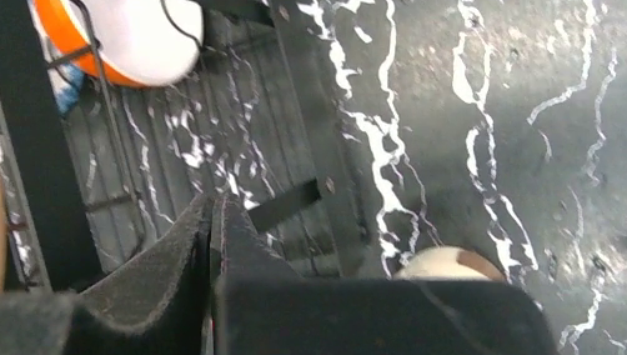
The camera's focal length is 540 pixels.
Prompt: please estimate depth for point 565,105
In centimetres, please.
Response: 31

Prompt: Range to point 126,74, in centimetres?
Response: 30

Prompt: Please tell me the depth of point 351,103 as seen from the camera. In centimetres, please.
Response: 34

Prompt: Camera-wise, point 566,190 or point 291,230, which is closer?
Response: point 566,190

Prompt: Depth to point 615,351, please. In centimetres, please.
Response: 32

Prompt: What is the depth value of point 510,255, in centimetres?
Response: 33

